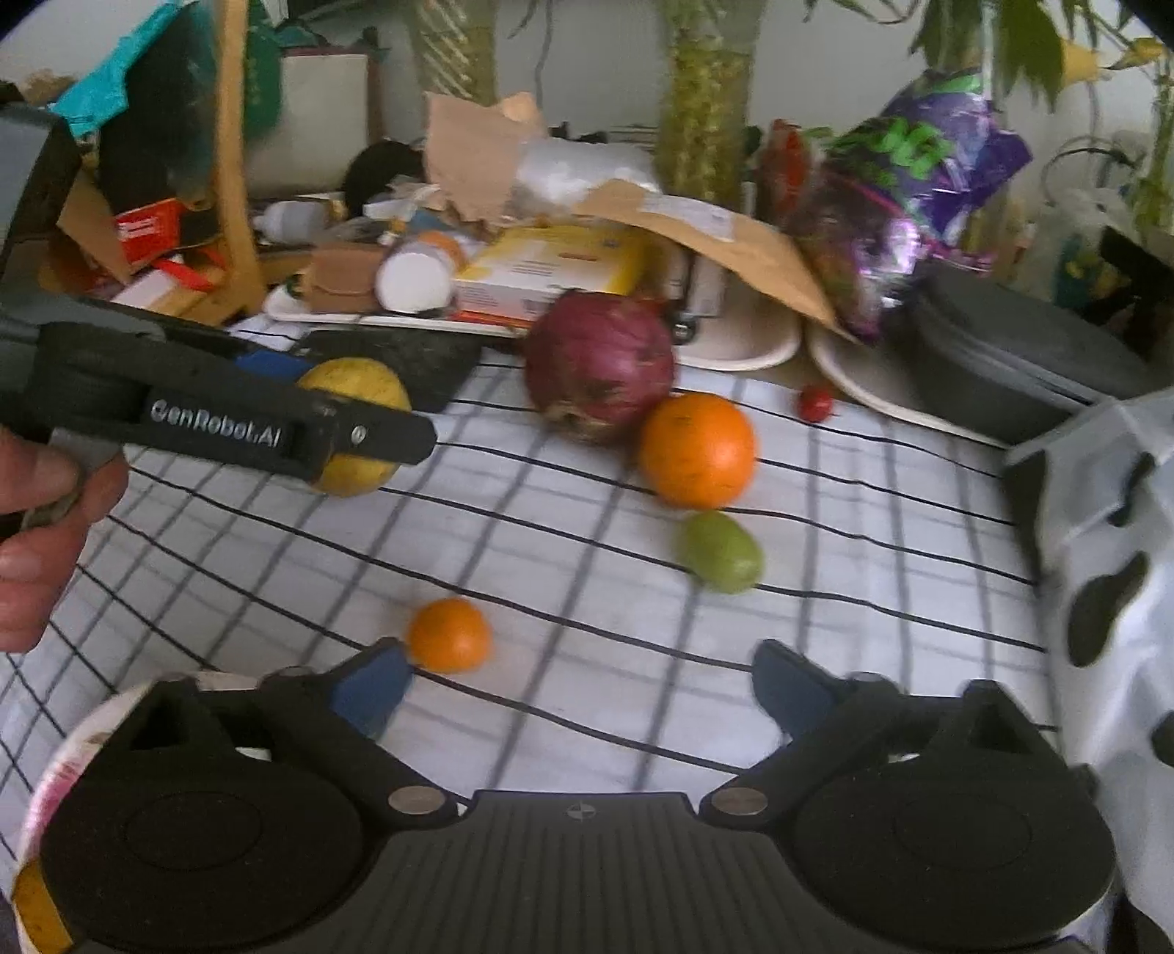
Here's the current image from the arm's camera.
- Is the green fruit at x=715, y=548 thinner than 2 inches across? Answer yes or no.
= yes
- Along the camera's axes, how far is it from the green fruit at x=715, y=548 to the small orange fruit at x=698, y=445 in each of left/right, up/down and forward/back? Measure in inches.
= left 0.2, then up 1.6, then forward 0.4
- In the robot's view, is the small orange fruit at x=698, y=445 narrower than 4 inches? Answer yes or no.
= yes
